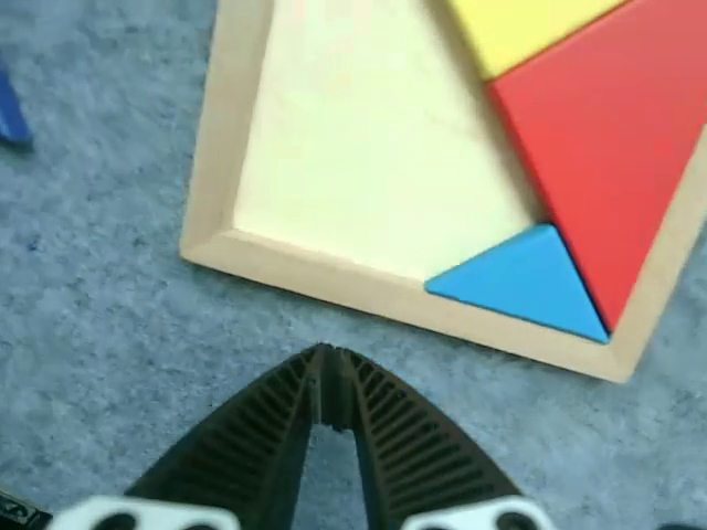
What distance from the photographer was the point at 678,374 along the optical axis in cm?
14.2

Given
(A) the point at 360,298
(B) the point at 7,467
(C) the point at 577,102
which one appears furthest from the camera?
(B) the point at 7,467

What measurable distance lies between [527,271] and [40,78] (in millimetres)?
133

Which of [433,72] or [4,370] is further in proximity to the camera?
[4,370]

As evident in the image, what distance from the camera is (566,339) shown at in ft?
0.449

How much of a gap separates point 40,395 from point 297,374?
0.094 m

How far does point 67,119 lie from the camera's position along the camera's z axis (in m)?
0.128

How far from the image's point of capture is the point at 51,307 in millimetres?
144

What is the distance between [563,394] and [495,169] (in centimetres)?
6.9

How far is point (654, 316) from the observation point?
0.439ft

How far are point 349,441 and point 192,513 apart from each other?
8.7 cm

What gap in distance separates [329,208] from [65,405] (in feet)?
0.340

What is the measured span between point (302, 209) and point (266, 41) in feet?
0.135

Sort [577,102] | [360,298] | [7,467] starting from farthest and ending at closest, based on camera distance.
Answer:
1. [7,467]
2. [360,298]
3. [577,102]

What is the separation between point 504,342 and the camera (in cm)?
13.8

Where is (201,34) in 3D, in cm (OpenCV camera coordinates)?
(-4.0, -5.6, 12.1)

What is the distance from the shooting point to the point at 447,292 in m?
0.134

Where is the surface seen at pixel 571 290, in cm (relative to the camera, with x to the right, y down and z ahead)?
(5.4, 0.7, 13.2)

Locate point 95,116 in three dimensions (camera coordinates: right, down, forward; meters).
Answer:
(-0.069, -0.038, 0.128)

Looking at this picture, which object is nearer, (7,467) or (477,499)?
(477,499)

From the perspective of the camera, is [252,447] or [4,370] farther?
[4,370]

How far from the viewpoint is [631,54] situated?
11.2cm

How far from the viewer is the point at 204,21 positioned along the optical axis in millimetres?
120
